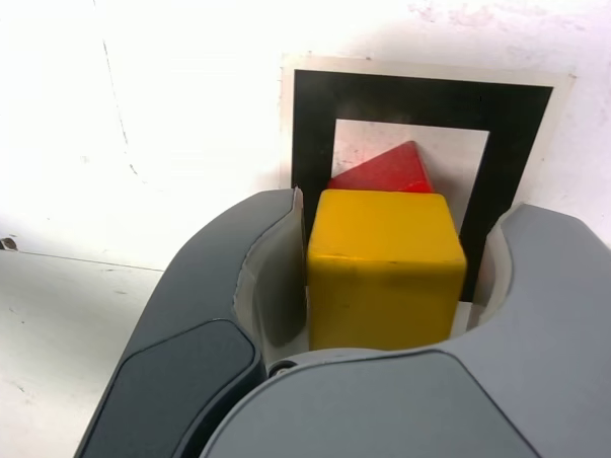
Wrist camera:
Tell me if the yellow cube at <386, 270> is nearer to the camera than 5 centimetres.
No

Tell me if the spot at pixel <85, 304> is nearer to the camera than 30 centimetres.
Yes

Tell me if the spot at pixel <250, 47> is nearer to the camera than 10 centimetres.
No

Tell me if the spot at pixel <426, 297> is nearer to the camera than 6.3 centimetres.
No

